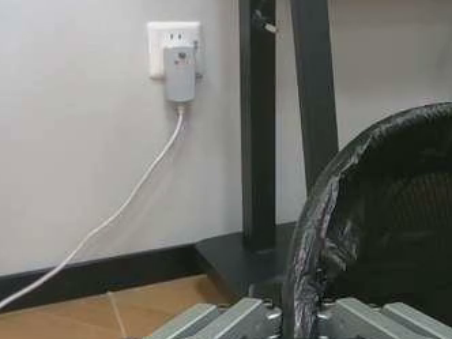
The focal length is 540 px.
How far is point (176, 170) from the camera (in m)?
0.884
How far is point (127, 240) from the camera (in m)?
0.880
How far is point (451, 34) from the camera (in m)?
1.036
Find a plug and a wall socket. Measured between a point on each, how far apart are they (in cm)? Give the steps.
Plug: at (177, 56), depth ≈ 80.4 cm
Wall socket: at (162, 33), depth ≈ 81.1 cm
Gap across the image ≈ 4.4 cm
Depth gap = 81.1 - 80.4 = 0.7 cm
Straight-line distance = √(gap across the image² + depth gap²) = √(4.4² + 0.7²) = 4.5 cm
